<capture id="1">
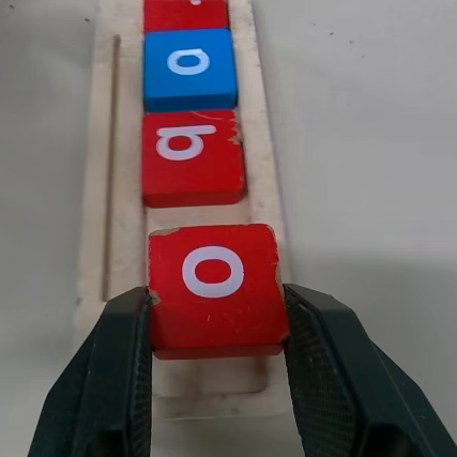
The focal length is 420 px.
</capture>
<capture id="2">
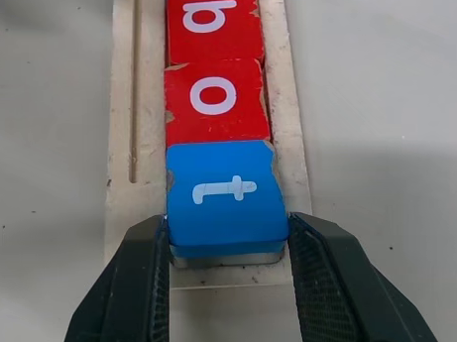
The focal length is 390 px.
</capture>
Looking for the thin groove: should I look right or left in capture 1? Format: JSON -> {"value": "left"}
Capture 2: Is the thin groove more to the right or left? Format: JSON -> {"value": "left"}
